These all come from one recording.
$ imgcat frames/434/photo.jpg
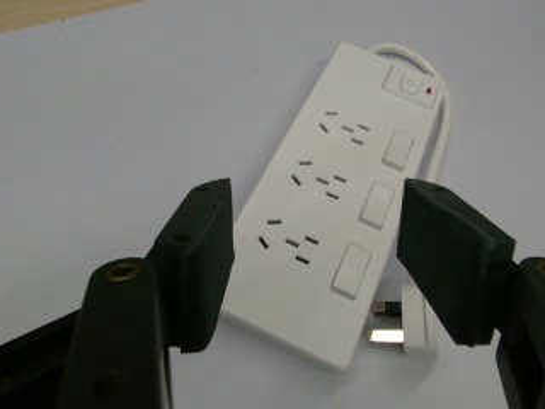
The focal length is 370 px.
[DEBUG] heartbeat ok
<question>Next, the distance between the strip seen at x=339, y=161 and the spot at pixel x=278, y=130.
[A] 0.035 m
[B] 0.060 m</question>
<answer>B</answer>
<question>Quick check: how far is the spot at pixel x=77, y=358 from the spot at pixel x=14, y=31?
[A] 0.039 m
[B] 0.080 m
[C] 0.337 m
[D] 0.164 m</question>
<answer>C</answer>
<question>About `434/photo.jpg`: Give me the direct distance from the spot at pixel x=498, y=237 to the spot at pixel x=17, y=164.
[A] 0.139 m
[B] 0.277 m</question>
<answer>B</answer>
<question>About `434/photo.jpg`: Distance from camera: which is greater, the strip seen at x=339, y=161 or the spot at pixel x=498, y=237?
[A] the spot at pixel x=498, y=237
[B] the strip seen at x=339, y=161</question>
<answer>B</answer>
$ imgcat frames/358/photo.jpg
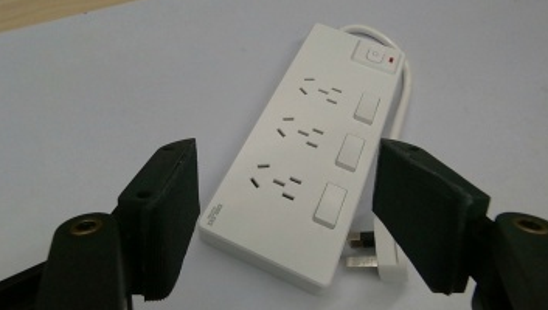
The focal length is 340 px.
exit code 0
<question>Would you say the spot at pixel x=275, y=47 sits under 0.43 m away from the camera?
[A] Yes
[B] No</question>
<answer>A</answer>
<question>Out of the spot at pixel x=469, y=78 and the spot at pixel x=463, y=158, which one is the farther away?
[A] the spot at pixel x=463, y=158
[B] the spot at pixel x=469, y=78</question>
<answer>B</answer>
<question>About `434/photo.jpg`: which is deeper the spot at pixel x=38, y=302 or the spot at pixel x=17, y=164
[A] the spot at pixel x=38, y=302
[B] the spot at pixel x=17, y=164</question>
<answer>B</answer>
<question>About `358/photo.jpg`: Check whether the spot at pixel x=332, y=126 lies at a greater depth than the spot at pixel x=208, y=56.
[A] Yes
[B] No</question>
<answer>B</answer>
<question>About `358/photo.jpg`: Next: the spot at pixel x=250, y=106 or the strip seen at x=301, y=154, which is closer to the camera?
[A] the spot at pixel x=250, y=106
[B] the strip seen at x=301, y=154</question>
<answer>B</answer>
